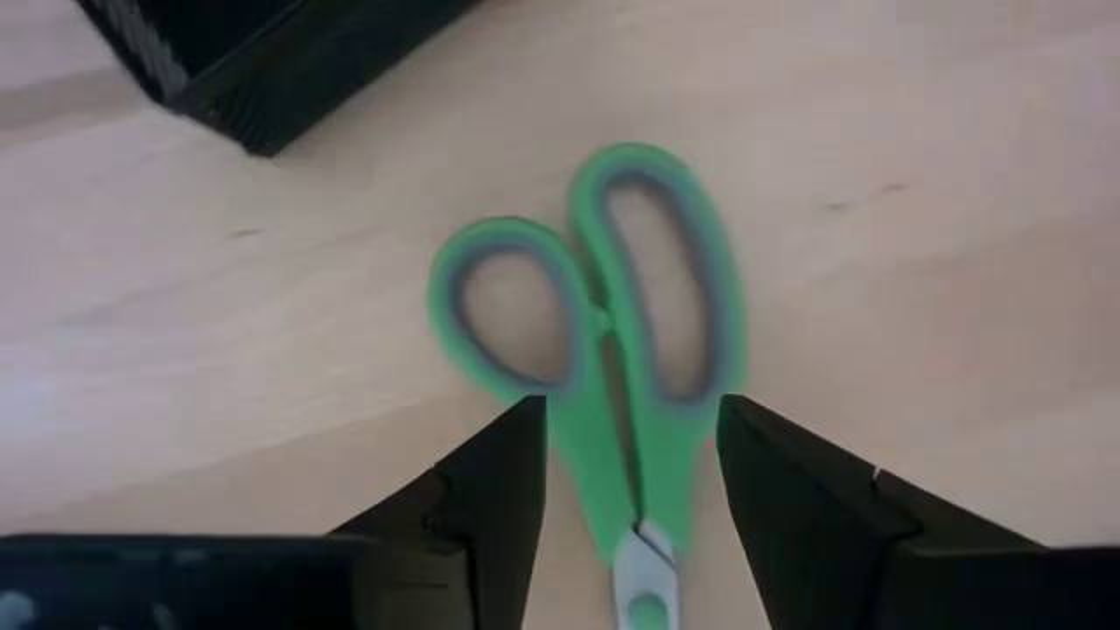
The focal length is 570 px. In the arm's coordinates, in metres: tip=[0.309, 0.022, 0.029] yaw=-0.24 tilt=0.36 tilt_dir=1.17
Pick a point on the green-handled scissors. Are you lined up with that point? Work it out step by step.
Green-handled scissors: at (602, 315)
Where the gripper would land: (599, 400)
Error right in the picture ≈ 0.000 m
Error up in the picture ≈ 0.021 m
Picture right, in the arm's axes = (cos(yaw), sin(yaw)) = (cos(-0.24), sin(-0.24)) = (0.971, -0.238)
Picture up, in the arm's axes = (-sin(yaw), cos(yaw)) = (0.238, 0.971)
Move = error right × picture right + error up × picture up = 0.000 × (0.971, -0.238) + 0.021 × (0.238, 0.971) = (0.005, 0.020) m
Target = tip + move = (0.309, 0.022) + (0.005, 0.020) = (0.314, 0.042) m
Distance to move = √(0.005² + 0.020²) = 0.021 m
Lined up (within 0.02 m)? 0.021 ≥ 0.02, so no
